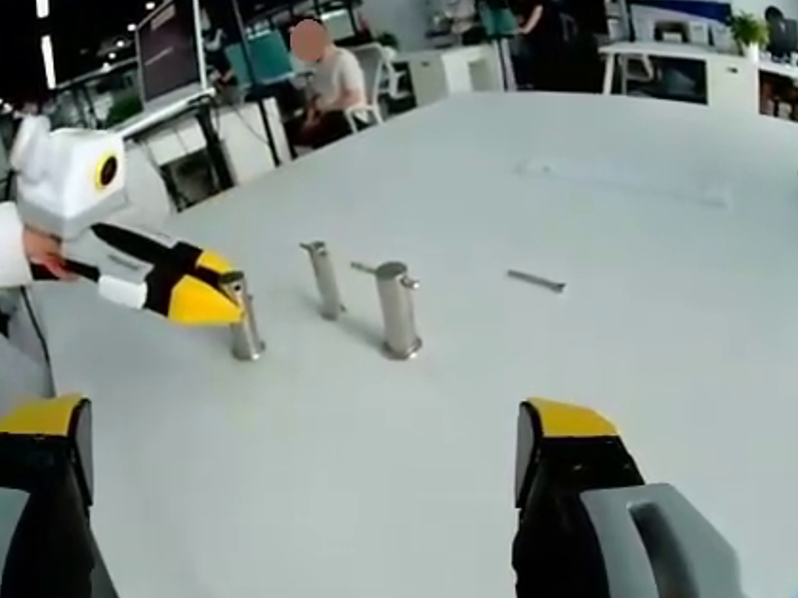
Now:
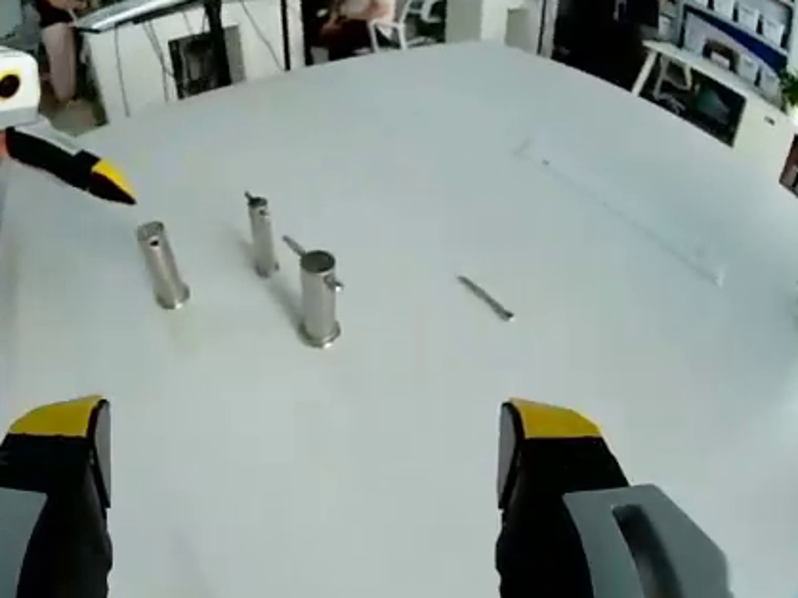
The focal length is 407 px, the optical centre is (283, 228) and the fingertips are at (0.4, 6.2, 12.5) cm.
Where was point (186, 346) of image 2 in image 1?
[276, 387]
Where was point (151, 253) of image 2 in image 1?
[233, 298]
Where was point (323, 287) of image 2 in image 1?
[401, 291]
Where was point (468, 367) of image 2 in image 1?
[538, 342]
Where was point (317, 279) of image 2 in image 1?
[395, 284]
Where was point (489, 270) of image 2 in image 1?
[531, 258]
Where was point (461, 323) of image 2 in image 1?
[522, 306]
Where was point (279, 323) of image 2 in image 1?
[360, 348]
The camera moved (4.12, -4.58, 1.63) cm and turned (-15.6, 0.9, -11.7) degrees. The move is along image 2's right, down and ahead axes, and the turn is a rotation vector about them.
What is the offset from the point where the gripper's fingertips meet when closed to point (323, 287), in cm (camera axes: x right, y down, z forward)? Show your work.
In image 1: (401, 291)
Lens distortion: small
Without the rotation = (401, 291) rotated by (15.6, -0.9, 11.7) degrees = (389, 202)
Shift in y = 202 - 287 = -85 px
Pixels from centre = 202 - 228 = -26 px
Depth = (focal length * move down - pixels from centre * move ahead) / shift = (407 * (-4.58) - (-26) * 1.63) / (-85) = (-1864.06 - (-42.38)) / (-85) = -1821.68 / (-85) = 21.4 cm
Right of the camera = (x - centre x) * depth / focal length = (323 - 283) * 21.4 / 407 = 2.1 cm
Down from the camera = (y - centre y) * depth / focal length = (287 - 228) * 21.4 / 407 = 3.1 cm
Offset = (right, down, depth) - fingertips = (2.1, 3.1, 21.4) - (0.4, 6.2, 12.5) = (1.7, -3.1, 8.9) cm
Would closing now pinch that exact spot? no
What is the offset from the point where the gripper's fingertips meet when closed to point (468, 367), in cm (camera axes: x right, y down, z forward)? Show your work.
In image 1: (538, 342)
Lens distortion: too large to triangulate
Depth by eye: about 22.0 cm
Right of the camera: about 11.3 cm
Down from the camera: about 8.5 cm
Offset = (right, down, depth) - fingertips = (11.3, 8.5, 22.0) - (0.4, 6.2, 12.5) = (10.9, 2.3, 9.5) cm
Would closing now pinch that exact spot? no
